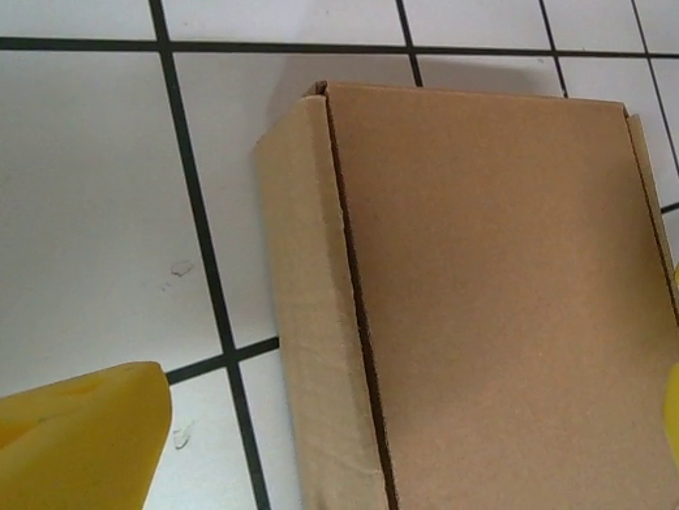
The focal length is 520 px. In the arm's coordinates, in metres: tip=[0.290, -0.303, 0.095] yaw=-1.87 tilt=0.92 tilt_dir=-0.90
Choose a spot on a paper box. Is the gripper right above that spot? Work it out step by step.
Paper box: at (501, 316)
Spot straight below the gripper: (250, 364)
Offset right in the image ≈ 0.058 m
Offset up in the image ≈ 0.015 m
Image right, in the arm's axes = (cos(yaw), sin(yaw)) = (cos(-1.87), sin(-1.87)) = (-0.295, -0.956)
Image up, in the arm's axes = (-sin(yaw), cos(yaw)) = (0.956, -0.295)
Move = offset right * image right + offset up * image up = 0.058 * (-0.295, -0.956) + 0.015 * (0.956, -0.295) = (-0.003, -0.060) m
Goal = tip + move = (0.290, -0.303) + (-0.003, -0.060) = (0.287, -0.363) m
Length of the move = sqrt((-0.003)^2 + (-0.060)^2) = 0.060 m
Lined up (within 0.02 m)? 0.060 >= 0.02, so no
